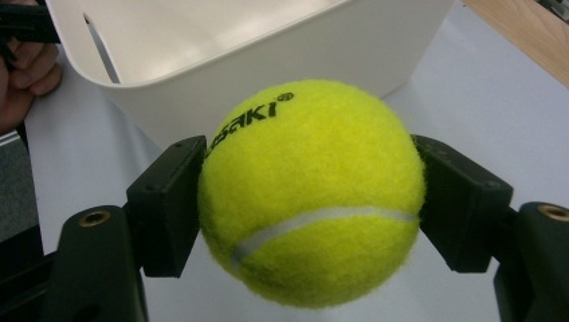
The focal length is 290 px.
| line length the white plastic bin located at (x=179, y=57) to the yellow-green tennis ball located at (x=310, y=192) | 30 cm |
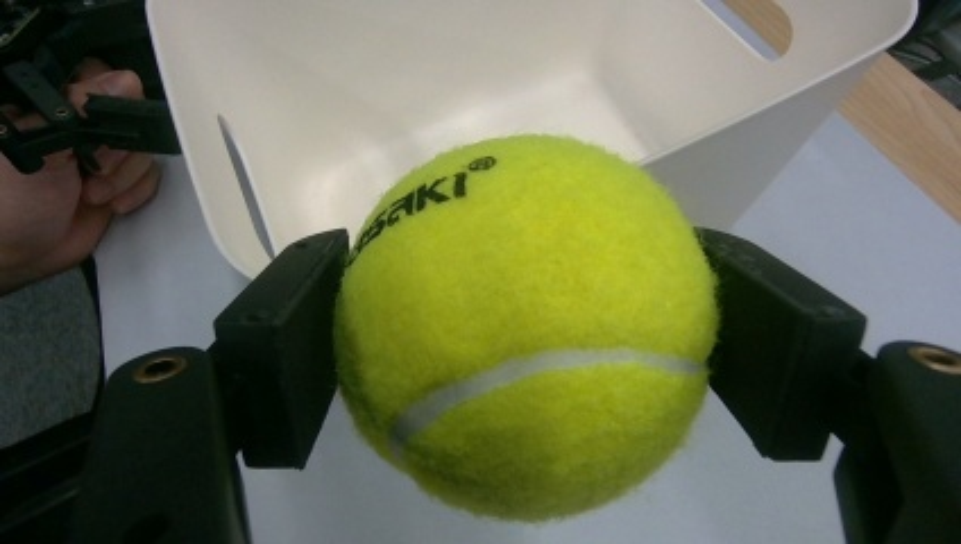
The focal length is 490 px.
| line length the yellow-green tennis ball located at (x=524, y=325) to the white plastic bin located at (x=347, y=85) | 27 cm |
